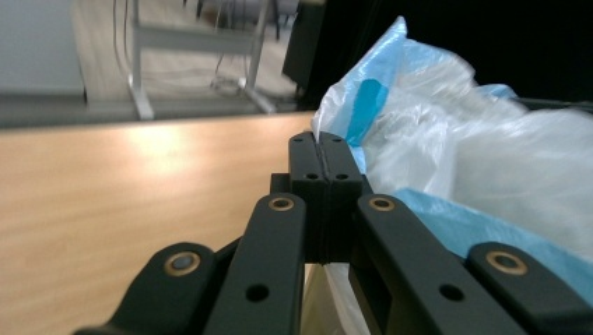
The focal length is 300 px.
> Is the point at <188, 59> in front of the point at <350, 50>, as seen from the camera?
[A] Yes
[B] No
B
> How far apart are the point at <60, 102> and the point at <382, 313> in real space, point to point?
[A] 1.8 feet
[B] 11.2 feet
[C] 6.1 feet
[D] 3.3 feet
C
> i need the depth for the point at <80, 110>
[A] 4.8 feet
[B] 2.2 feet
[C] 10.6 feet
A
